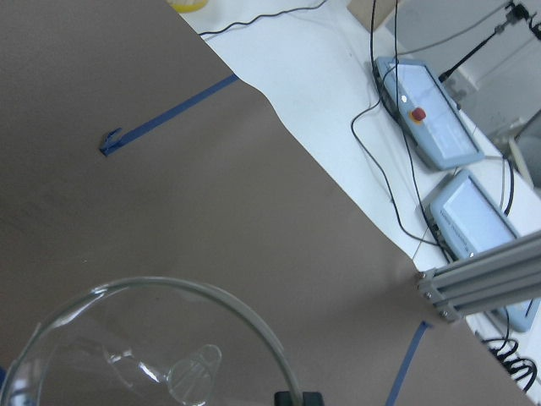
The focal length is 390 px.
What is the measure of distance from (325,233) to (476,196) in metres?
0.54

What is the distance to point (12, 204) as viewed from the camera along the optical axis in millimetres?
325

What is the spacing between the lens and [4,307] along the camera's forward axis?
0.29 metres

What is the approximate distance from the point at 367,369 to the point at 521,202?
0.82m

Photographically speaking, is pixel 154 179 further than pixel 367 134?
No

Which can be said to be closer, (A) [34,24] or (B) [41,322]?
(B) [41,322]

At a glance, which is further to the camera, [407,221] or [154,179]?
[407,221]

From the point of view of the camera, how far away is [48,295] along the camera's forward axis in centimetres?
30.8

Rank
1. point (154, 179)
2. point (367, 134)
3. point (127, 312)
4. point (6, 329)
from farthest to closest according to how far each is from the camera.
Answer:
1. point (367, 134)
2. point (154, 179)
3. point (127, 312)
4. point (6, 329)

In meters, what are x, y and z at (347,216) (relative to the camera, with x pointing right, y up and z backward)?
(0.100, -0.015, -0.513)

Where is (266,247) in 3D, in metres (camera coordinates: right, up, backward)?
(-0.004, -0.047, -0.430)

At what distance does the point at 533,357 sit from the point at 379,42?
0.79m

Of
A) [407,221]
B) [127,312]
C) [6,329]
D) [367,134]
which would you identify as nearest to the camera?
[6,329]

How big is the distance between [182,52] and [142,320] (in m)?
0.34

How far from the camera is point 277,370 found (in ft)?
1.24

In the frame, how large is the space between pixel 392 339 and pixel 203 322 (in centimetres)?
23.3

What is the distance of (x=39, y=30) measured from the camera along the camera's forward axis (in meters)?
0.41

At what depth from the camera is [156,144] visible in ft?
1.38

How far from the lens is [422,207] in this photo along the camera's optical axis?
793 mm

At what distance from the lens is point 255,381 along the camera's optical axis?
361mm

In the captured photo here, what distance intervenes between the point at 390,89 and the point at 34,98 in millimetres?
727

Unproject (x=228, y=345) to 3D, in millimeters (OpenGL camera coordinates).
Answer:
(-39, -130, -362)

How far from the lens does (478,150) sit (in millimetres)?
955
